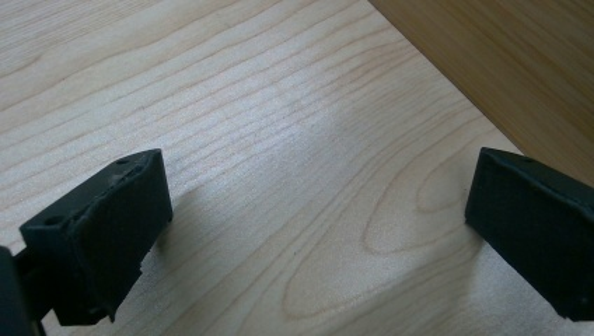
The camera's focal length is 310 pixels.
the point at 576,109 depth estimate: 8.2 centimetres
depth at the point at 229,104: 11.0 centimetres
depth at the point at 450,258: 9.0 centimetres
measured depth of the point at 287,165: 10.1 centimetres
distance from the point at 287,165 to the point at 576,109: 8.2 centimetres
range the point at 450,258 to the point at 523,315: 2.3 centimetres
the point at 464,238 depth from viewpoint: 9.2 centimetres
